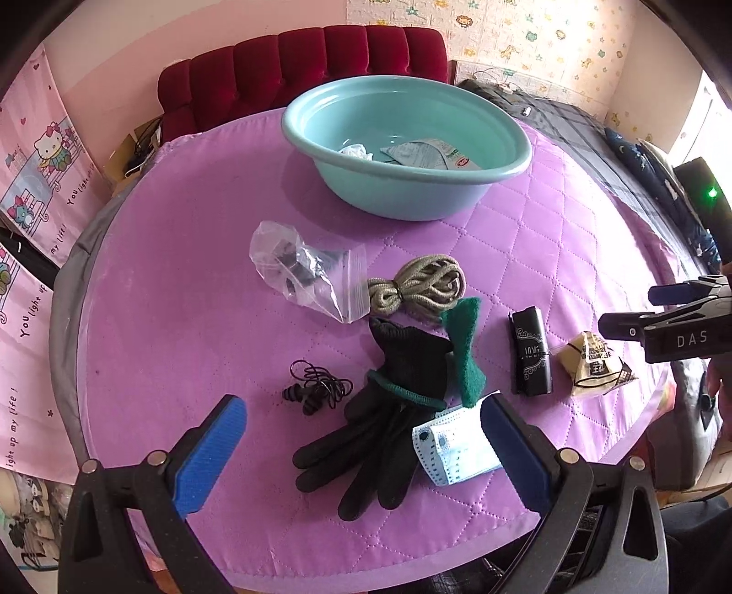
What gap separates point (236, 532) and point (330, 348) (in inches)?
6.99

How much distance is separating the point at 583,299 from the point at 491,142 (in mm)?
218

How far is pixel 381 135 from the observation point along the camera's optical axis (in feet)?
1.133

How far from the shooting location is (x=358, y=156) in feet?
0.879

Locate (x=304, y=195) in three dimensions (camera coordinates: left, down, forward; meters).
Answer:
(0.067, -0.141, 0.304)

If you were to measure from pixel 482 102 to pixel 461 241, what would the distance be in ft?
0.697

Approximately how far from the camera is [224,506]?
0.549 feet

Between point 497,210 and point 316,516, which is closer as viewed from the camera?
point 316,516

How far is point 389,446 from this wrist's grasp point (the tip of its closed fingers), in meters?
0.063

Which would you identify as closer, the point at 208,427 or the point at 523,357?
the point at 208,427

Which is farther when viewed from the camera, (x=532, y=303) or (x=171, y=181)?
(x=171, y=181)

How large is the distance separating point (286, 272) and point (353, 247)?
0.312 feet

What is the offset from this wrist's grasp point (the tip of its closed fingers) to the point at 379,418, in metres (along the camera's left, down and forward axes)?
(-0.013, 0.032, 0.045)

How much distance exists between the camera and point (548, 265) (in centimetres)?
25.9

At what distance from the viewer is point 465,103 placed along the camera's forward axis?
11.08 inches

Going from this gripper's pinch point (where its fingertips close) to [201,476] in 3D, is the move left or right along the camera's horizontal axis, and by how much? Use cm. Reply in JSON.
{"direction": "left", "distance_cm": 5.1}

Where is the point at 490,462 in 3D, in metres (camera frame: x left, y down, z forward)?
(-0.085, 0.095, 0.152)

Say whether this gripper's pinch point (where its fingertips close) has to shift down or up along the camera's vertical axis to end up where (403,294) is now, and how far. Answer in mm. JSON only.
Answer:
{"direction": "up", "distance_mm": 52}

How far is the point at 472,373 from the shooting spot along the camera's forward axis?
17.2 cm

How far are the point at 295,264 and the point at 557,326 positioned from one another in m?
0.248

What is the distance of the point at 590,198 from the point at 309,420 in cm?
50.1

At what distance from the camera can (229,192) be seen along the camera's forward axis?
1.012 feet

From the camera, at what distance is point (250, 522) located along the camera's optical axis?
0.536 ft

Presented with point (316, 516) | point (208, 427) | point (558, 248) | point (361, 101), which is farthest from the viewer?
point (361, 101)

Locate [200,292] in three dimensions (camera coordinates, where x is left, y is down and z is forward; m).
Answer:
(0.159, -0.024, 0.247)

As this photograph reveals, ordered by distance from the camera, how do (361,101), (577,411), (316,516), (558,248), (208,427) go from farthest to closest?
1. (361,101)
2. (558,248)
3. (577,411)
4. (316,516)
5. (208,427)

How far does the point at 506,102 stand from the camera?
88.6cm
